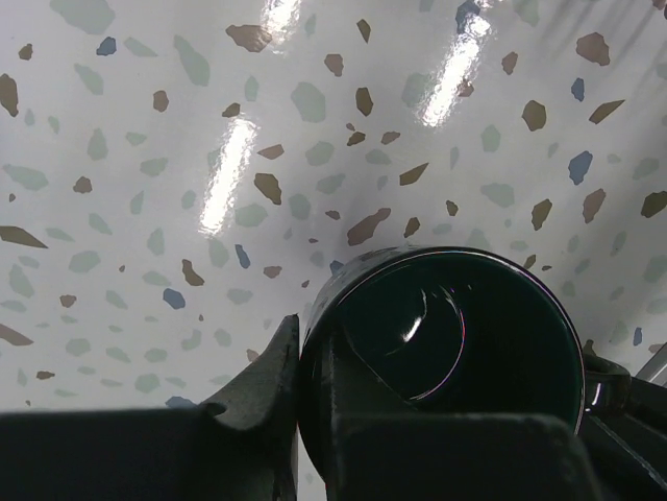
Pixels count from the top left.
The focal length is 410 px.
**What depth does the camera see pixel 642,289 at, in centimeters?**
Depth: 26.4 cm.

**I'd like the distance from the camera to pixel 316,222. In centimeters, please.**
Its depth is about 23.5 cm.

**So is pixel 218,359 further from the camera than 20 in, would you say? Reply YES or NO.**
NO

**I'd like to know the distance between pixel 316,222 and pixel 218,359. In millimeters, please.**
roughly 120 mm

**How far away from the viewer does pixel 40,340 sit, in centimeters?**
It's about 26.2 cm away.

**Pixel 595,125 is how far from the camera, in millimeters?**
The depth is 216 mm.

